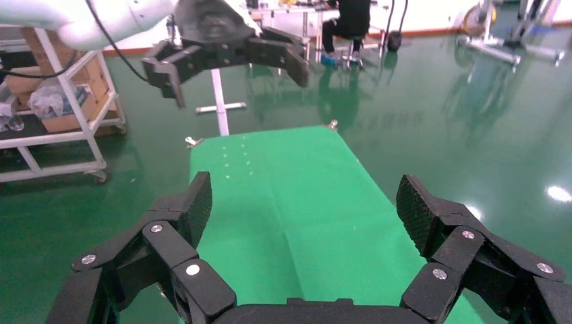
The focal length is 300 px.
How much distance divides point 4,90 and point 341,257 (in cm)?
341.9

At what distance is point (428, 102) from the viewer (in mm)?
3857

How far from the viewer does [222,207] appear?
3.270ft

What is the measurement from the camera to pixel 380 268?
77.1 cm

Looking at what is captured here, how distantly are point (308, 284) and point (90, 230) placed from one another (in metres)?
2.192

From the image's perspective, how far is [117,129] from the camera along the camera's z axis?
350.2 cm

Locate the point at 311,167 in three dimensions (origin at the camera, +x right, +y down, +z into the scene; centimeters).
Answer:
(9.2, 0.7, 116.0)

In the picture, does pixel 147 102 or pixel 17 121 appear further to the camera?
pixel 147 102

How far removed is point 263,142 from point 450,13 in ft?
21.625

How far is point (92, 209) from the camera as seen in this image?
7.988 ft

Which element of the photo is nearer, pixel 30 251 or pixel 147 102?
pixel 30 251

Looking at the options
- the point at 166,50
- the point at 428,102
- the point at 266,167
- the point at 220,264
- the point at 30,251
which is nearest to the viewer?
the point at 166,50

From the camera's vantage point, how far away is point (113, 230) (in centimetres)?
223.4

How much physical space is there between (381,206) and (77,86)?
9.805 ft

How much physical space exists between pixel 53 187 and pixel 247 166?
2547 mm

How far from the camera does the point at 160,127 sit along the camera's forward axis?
3508 mm

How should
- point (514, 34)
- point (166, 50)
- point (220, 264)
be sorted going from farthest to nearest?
point (514, 34) > point (220, 264) > point (166, 50)

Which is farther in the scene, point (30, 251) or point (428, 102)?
point (428, 102)

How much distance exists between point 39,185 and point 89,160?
47.8 centimetres

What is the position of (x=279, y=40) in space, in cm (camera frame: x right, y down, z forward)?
(-1.0, -14.4, 33.8)

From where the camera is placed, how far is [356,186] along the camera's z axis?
3.442 ft

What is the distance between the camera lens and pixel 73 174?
286.3 centimetres

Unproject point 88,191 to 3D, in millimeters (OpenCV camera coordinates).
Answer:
(-1805, 235, 2634)
